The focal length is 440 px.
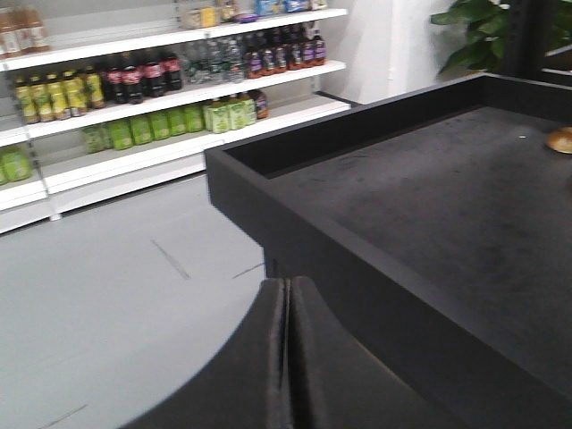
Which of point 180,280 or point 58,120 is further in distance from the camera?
point 58,120

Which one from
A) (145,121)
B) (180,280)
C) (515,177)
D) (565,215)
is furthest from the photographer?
(145,121)

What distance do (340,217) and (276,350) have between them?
0.58m

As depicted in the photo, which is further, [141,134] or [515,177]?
[141,134]

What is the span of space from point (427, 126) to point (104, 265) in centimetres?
140.4

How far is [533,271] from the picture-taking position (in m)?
0.52

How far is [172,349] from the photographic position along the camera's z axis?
4.514 feet

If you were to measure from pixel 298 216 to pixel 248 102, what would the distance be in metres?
2.16

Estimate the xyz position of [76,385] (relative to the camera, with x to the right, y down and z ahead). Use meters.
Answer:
(-0.596, 0.533, 1.285)

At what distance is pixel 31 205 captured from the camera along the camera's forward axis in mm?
2102

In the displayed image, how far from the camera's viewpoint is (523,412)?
0.33 metres

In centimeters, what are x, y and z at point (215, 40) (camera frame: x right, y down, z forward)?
(-38.5, -90.8, 251.6)

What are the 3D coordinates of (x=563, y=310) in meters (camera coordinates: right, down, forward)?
(0.290, 0.114, 0.462)

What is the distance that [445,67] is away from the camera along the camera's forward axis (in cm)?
275.7

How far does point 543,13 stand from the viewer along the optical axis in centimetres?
96.8

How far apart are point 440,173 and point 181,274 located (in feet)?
3.95

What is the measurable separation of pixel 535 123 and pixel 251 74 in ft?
6.21

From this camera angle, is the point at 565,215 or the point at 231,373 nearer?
the point at 231,373

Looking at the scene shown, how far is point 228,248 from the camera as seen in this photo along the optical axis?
1846mm

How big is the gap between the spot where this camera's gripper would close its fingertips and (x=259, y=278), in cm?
156.3

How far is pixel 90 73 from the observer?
2.22 m

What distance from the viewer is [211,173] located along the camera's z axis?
72.4cm

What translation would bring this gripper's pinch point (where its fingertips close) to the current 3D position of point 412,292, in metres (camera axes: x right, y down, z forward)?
(0.115, 0.053, 0.278)

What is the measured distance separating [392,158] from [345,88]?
2.40 metres

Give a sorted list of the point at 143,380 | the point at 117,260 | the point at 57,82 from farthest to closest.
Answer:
the point at 57,82 → the point at 117,260 → the point at 143,380

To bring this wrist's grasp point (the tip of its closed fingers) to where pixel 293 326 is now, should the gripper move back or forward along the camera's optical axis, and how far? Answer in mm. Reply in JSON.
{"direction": "back", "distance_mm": 20}

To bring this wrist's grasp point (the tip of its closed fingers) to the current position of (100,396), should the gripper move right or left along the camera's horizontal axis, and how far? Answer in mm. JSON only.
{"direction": "left", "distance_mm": 510}
